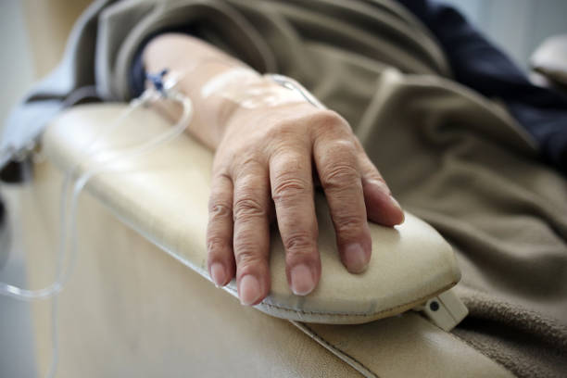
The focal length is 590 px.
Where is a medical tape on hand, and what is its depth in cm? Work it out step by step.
Pixel: (249, 89)
Edges: (206, 82), (305, 98)
Size in the image = sqrt((305 - 206)**2 + (98 - 82)**2) = 100 px
Real size ~ 7.5 cm
Depth = focal length * real size / size in the image = 590 * 7.5 / 100 = 44.2 cm
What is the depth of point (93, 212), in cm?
49.1
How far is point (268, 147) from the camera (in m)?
0.353
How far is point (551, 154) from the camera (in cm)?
55.8
